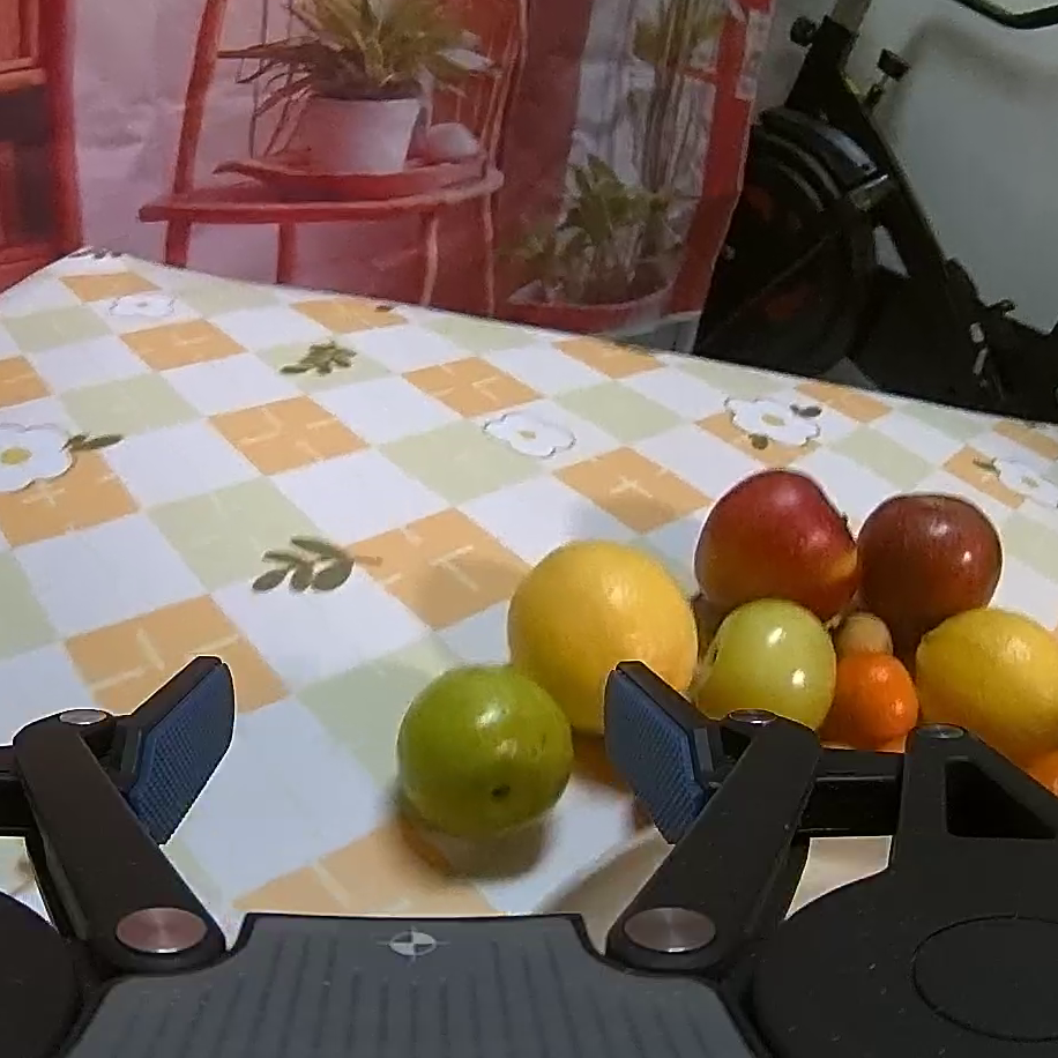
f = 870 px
**If the small round green fruit located at <485, 750> drifted to the right in the image and the pale green fruit located at <768, 663> didn't move, would the two get closer horizontally?**
Yes.

**If the arm was aimed at the small round green fruit located at <485, 750> but stopped at the pale green fruit located at <768, 663>, on which side of its target did it miss, left or right?**
Right.

